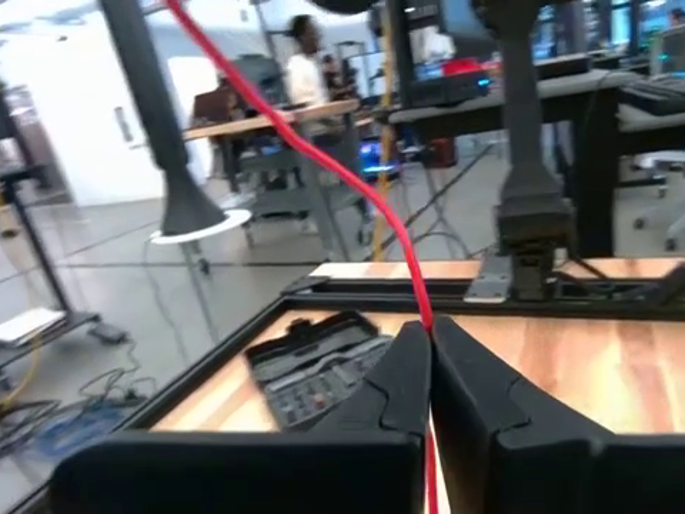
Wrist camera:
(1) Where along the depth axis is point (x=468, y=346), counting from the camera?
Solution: Looks like 8.5 cm.
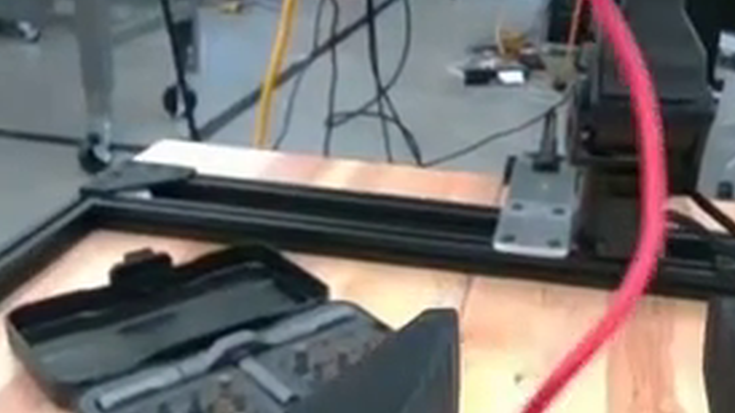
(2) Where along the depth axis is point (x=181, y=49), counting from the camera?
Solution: Looks like 322.5 cm.
